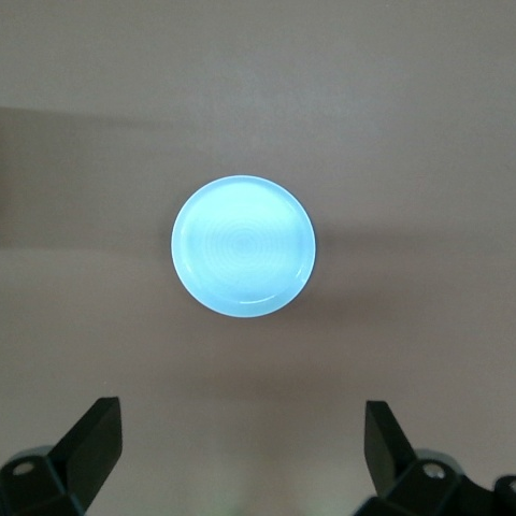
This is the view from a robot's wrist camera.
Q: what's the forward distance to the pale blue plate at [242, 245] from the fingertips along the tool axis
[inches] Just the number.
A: 15.5
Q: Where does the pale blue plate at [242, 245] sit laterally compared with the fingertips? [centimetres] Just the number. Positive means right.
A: -2.8
